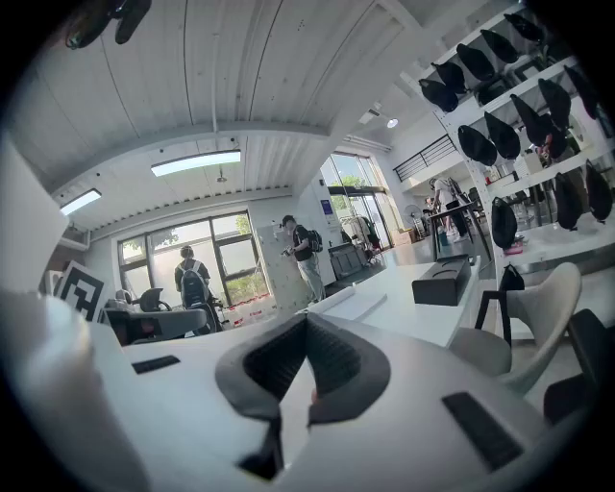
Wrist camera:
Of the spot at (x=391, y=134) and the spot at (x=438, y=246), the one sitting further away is the spot at (x=391, y=134).
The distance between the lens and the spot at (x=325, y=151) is 223 centimetres.
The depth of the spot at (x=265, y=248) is 278 centimetres.
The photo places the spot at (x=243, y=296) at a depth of 309 centimetres.
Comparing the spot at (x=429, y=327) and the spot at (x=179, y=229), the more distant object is the spot at (x=179, y=229).
